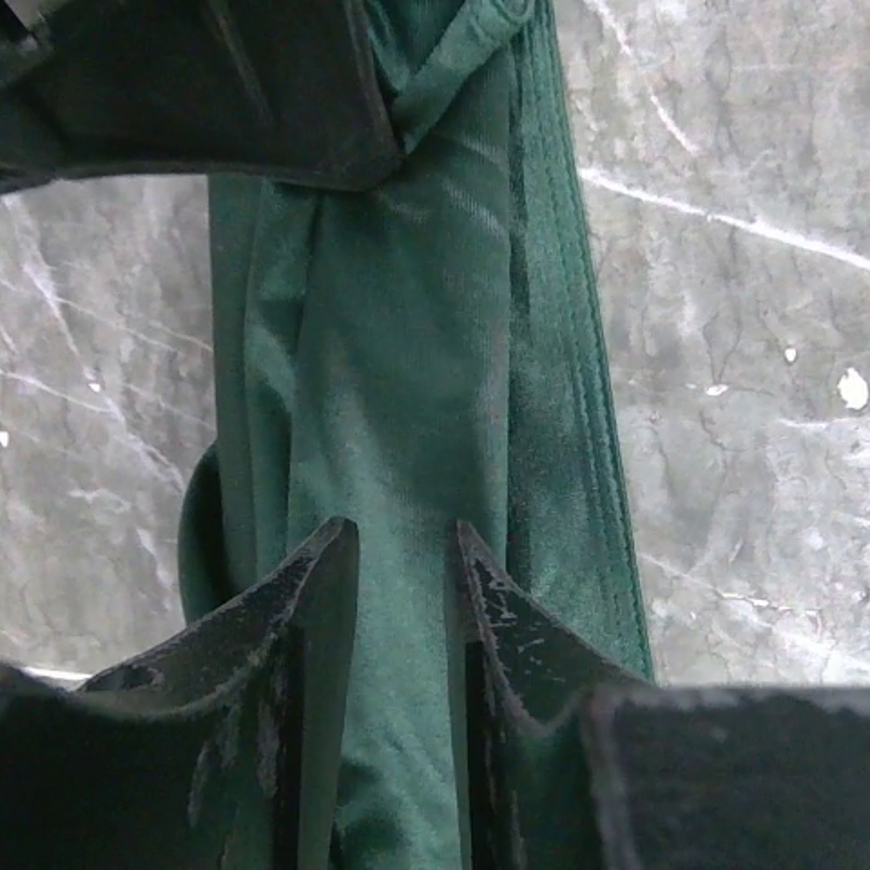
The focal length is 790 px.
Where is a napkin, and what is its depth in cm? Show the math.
Location: (390, 327)
Opposite edges: (200, 466), (614, 405)
Size in pixels = √((614 - 200)² + (466 - 405)²) = 418 px
Real size ≈ 10.9 cm
Depth = focal length · real size / size in pixels = 790 · 10.9 / 418 = 20.6 cm
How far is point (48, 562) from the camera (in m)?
0.23
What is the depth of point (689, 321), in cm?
17.9
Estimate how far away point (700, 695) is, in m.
0.03
